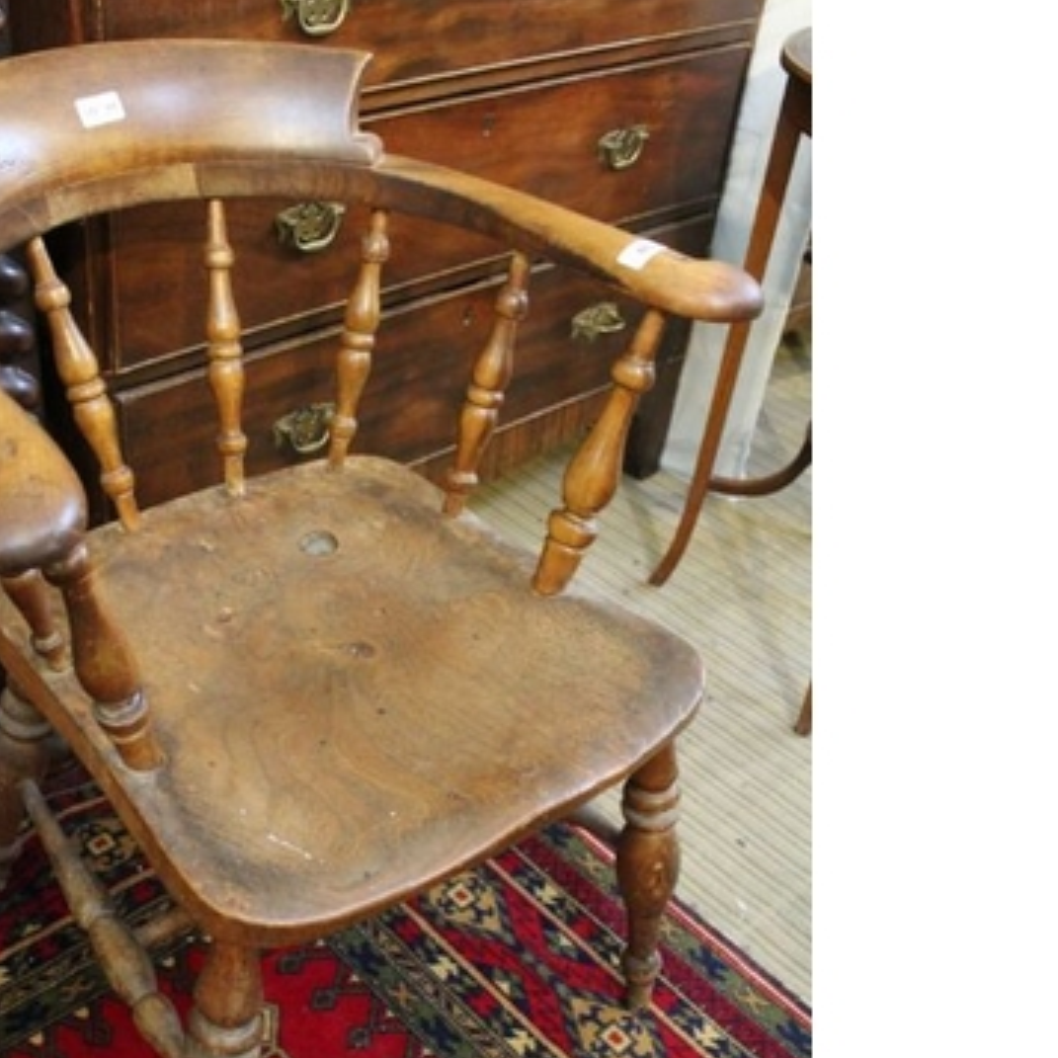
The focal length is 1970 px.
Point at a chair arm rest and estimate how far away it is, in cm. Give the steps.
Location: (585, 244)
Endpoints: (380, 167), (760, 309)
Apparent size = sqrt((760 - 380)^2 + (309 - 167)^2) = 406 px
Physical size ≈ 37.2 cm
Depth = focal length * physical size / apparent size = 1970 * 37.2 / 406 = 180.5 cm
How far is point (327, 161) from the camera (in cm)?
194.0
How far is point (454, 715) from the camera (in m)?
1.833
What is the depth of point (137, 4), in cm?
192.9
